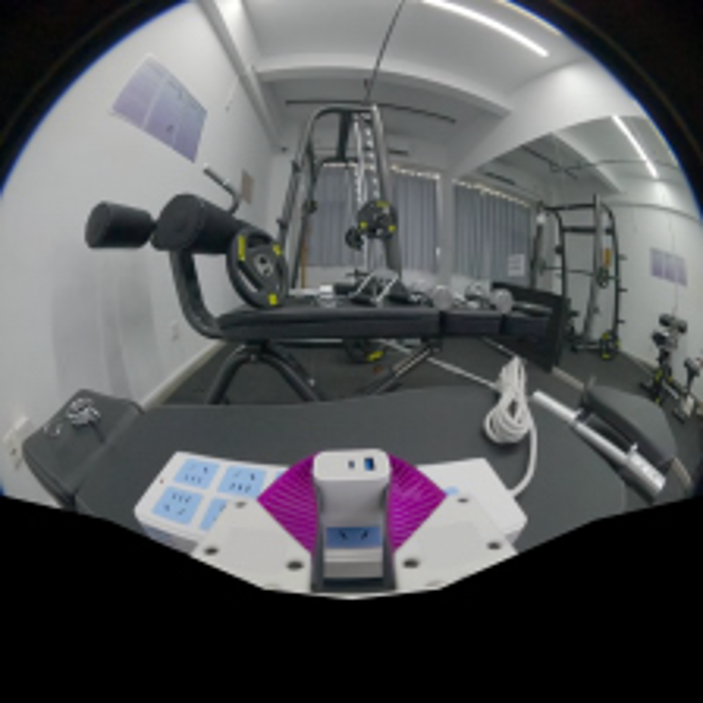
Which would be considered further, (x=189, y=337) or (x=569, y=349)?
(x=569, y=349)

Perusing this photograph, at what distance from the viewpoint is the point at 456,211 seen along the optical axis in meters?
4.100

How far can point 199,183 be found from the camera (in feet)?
4.539

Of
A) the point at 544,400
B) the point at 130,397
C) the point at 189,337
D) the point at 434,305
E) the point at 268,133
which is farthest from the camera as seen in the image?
the point at 268,133

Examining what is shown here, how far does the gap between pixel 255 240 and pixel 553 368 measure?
2.445 m

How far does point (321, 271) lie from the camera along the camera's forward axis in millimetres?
4276

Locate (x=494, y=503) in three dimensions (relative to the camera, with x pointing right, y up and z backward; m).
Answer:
(0.111, -0.120, -0.168)

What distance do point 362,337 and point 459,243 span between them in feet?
14.319

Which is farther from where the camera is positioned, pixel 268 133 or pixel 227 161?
pixel 268 133

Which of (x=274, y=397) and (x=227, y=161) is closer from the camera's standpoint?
(x=274, y=397)

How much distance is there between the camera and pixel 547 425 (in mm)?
318

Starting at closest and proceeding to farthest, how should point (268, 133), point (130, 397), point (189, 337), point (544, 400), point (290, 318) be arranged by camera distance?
1. point (544, 400)
2. point (290, 318)
3. point (130, 397)
4. point (189, 337)
5. point (268, 133)

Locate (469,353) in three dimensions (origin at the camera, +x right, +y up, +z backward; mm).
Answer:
(1117, -24, -2456)

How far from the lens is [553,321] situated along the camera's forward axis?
6.206 feet

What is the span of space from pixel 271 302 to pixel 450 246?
4.256m

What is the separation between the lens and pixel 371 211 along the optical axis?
75.12 inches

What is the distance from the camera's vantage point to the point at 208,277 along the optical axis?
6.298 feet

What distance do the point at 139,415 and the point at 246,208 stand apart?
2.817m

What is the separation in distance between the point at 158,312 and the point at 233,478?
4.740 ft

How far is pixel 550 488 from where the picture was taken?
19.9 centimetres

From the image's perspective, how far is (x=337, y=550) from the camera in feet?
0.449

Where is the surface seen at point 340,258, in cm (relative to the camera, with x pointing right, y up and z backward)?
(-18.3, 146.4, -422.8)

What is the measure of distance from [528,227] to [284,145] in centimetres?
474.0
